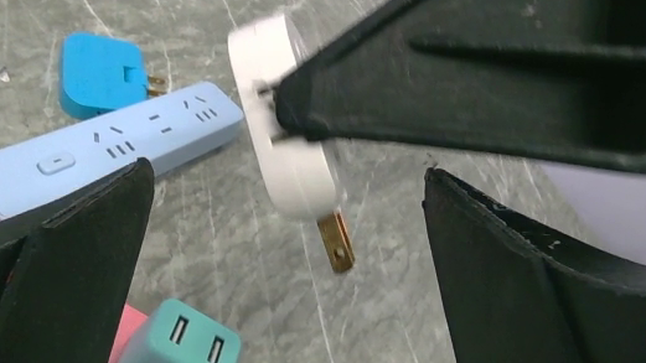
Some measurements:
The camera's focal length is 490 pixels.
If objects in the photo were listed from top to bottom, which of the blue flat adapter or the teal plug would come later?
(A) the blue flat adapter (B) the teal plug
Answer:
(B)
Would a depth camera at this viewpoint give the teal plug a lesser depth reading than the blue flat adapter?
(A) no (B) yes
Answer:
(B)
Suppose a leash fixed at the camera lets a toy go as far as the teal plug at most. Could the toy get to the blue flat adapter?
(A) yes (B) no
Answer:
(B)
